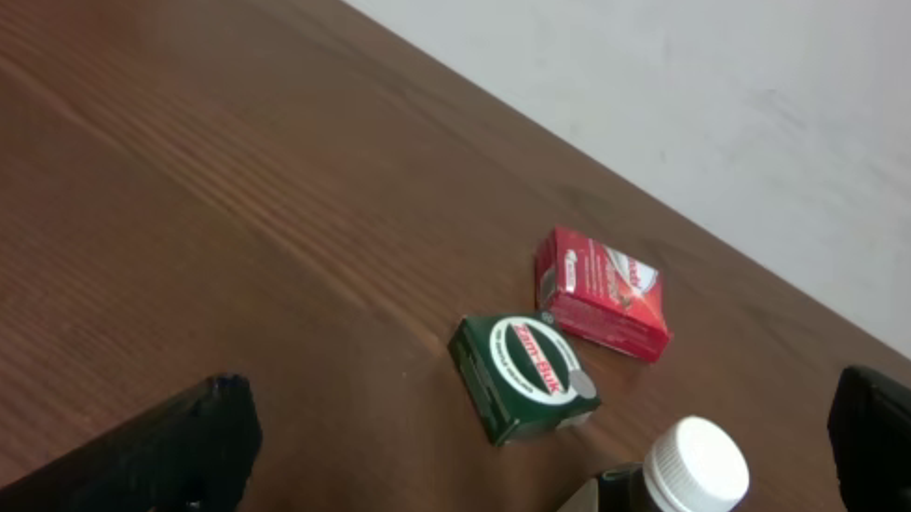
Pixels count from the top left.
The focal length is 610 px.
**Is the green box near column 531, row 390 inside 0.1m of the manipulator's finger tips? Reply YES or NO.**
NO

**Gripper needs to face the white cap. What's the shift across and up/down?**
right: 0.053m and down: 0.094m

**Forward gap along the approach axis between gripper tips and the red box near column 597, row 285?**
0.248m

**Which way should the end effector shift to line up with the red box near column 597, row 285, left or right?**
right

**Still short of the white cap after the jaws advance 0.03m straight ahead? Reply YES or NO.**
YES

